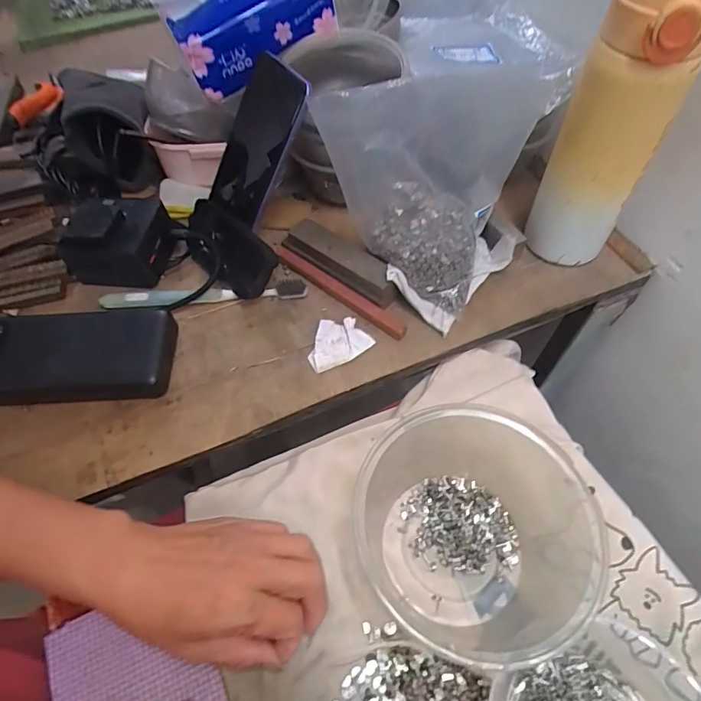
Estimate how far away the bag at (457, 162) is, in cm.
36.9
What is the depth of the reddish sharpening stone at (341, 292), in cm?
39.8
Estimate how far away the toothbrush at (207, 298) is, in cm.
40.5
